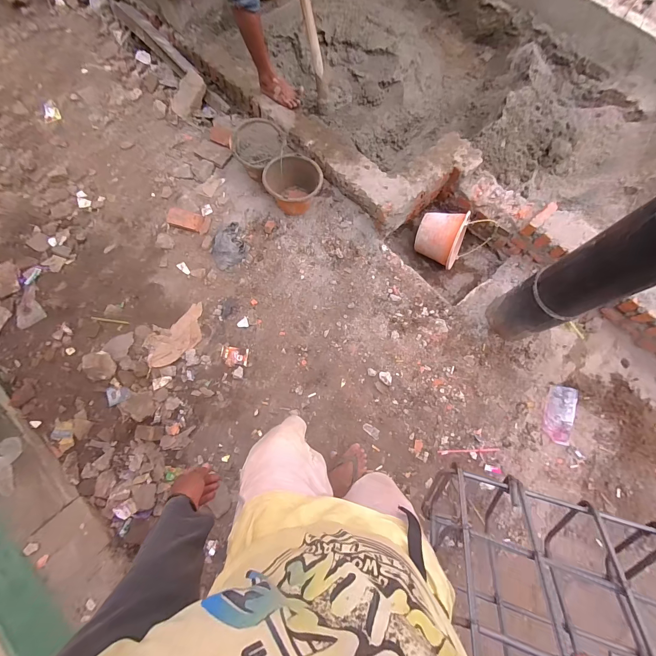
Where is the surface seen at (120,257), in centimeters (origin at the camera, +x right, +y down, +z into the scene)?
(-93.7, -31.7, 140.3)

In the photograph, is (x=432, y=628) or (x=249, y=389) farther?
(x=249, y=389)

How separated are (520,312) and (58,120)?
2264mm

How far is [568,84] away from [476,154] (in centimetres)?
70.7

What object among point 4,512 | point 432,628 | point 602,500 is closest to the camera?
point 432,628

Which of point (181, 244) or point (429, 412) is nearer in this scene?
point (429, 412)

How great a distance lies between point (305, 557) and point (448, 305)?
4.187ft

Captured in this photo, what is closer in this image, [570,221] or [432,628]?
[432,628]

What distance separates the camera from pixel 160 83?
5.079 feet

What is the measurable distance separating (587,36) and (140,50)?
2.136m

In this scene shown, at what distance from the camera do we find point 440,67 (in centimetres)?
173.8

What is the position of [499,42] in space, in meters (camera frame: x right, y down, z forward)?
(0.895, -1.487, 1.623)

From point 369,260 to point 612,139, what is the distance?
1.307 m

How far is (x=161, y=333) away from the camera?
1.332 meters

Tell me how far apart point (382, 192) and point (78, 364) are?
1459 millimetres

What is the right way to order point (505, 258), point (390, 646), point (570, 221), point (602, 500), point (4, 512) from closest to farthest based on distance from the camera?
point (390, 646), point (4, 512), point (602, 500), point (570, 221), point (505, 258)

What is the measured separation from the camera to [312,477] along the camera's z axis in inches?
25.11

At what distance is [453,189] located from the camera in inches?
57.00

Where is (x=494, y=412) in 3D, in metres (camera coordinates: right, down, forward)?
(0.676, 0.343, 1.260)

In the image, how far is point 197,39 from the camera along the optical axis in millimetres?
1504

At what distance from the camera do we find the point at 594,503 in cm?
117.5

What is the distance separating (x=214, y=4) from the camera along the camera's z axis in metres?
1.439

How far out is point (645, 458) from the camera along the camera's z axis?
1200 millimetres
